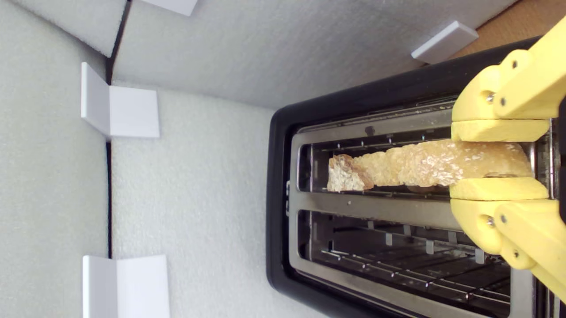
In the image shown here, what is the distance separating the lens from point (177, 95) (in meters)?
0.466

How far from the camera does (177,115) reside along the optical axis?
1.491ft

